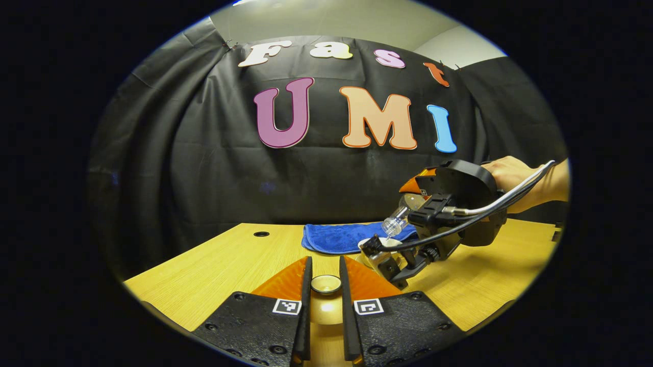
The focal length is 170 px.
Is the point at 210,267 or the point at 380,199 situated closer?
the point at 210,267

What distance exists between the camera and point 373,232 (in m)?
0.42

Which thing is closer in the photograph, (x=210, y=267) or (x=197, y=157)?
(x=210, y=267)

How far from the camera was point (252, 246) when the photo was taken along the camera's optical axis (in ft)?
1.20

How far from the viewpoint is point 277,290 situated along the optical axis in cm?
7.8

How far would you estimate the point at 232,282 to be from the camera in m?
0.19

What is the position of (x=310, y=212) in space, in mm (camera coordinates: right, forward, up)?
(-57, 622, -112)

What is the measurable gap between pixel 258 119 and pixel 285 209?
1.398ft

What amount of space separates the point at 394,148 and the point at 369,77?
0.42m

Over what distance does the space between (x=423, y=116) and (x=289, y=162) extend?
0.67m

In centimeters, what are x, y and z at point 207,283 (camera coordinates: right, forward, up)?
(-18.7, 16.4, -17.5)

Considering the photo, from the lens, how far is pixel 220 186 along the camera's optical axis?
0.57 meters

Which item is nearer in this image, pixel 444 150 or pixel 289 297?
pixel 289 297

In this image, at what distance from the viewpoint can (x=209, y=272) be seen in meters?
0.20

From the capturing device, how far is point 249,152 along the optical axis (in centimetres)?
58.0

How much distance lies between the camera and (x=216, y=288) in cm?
16.0

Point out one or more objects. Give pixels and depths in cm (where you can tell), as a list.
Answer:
- folded blue cloth (342, 237): 39.6 cm
- cable (511, 192)
- wooden table (219, 265): 23.6 cm
- teacup lid (326, 283)

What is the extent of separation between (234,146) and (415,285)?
2.417 ft
